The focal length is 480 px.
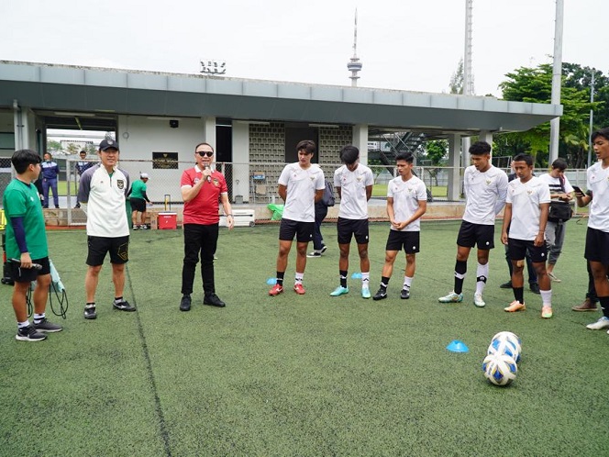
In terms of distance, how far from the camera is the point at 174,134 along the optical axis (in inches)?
747

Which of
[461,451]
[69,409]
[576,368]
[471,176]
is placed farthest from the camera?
[471,176]

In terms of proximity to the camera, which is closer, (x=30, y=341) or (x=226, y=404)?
(x=226, y=404)

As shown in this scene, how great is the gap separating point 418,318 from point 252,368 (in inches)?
91.9

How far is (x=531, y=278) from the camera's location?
7201mm

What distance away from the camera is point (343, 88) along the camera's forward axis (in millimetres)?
18084

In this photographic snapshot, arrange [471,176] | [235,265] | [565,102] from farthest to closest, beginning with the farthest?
1. [565,102]
2. [235,265]
3. [471,176]

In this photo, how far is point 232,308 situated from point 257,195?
13449 mm

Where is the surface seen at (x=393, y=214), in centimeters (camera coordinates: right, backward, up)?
(122, -654, 19)

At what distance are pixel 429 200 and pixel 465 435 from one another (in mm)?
18023

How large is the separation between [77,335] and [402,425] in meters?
3.54

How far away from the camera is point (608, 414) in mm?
3261

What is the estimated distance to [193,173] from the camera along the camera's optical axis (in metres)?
5.95

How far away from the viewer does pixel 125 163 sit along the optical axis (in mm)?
17801

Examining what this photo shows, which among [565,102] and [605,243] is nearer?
[605,243]

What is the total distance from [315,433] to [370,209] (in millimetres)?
15273

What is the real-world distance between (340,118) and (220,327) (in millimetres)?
15238

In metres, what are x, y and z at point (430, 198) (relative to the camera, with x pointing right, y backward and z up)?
(5.38, -20.42, 1.27)

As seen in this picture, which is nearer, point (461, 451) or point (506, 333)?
point (461, 451)

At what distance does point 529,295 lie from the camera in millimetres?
6892

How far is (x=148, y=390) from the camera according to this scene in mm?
3674

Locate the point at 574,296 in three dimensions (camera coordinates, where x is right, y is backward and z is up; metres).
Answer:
(3.85, -6.78, -0.97)

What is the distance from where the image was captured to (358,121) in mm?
19664
